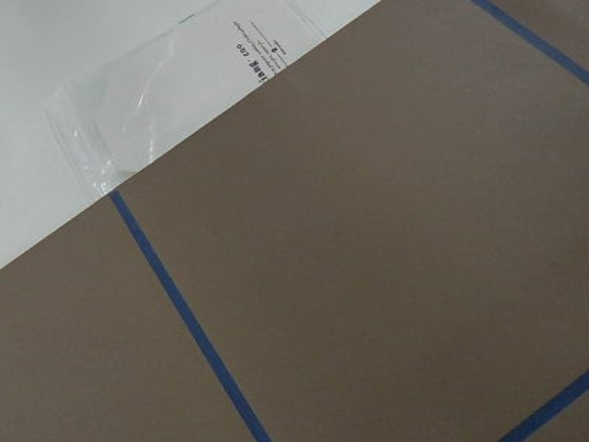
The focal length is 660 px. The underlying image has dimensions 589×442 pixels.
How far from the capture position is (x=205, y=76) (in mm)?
843

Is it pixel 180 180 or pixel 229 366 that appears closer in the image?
pixel 229 366

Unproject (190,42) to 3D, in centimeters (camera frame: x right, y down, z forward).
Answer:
(-13.7, -23.6, 88.0)

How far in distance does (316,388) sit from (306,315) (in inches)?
2.40

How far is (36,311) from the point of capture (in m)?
0.61

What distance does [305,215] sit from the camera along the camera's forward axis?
591 mm

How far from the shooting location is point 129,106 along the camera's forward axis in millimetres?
855

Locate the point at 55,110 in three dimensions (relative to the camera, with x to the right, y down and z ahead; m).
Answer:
(-0.320, -0.147, 0.888)

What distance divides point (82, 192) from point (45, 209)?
5.0 cm

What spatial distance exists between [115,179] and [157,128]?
0.273ft

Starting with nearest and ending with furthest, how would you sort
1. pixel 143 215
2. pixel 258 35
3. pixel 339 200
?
pixel 339 200
pixel 143 215
pixel 258 35

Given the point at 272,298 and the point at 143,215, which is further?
the point at 143,215

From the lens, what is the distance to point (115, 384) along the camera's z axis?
561 mm

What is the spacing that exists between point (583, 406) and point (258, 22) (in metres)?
0.61

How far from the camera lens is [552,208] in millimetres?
536

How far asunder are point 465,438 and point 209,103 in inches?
20.13

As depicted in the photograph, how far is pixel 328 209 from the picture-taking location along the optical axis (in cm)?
58.8

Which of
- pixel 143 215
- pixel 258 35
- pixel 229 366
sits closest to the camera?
pixel 229 366

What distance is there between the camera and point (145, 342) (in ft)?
1.88

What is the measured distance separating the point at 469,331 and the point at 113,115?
1.810ft

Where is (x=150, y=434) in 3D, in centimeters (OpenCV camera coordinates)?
(-11.5, 17.1, 53.2)

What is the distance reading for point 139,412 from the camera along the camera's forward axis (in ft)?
1.78

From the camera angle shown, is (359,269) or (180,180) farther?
(180,180)
